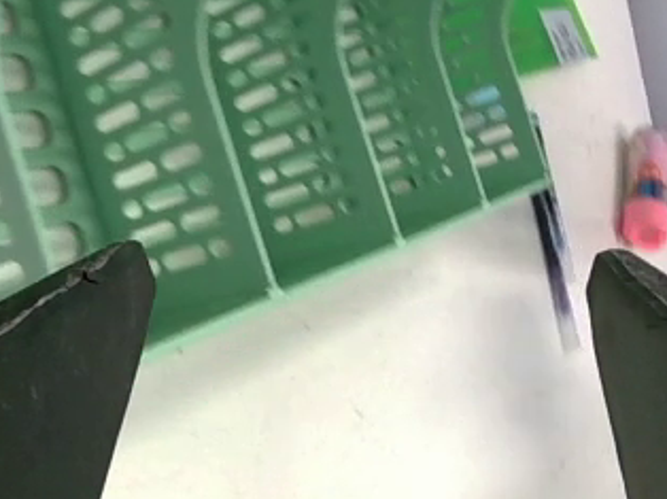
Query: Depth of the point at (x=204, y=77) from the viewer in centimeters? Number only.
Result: 29.6
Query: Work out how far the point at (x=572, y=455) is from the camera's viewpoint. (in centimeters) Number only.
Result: 61.6
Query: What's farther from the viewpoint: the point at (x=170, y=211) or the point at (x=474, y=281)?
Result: point at (x=474, y=281)
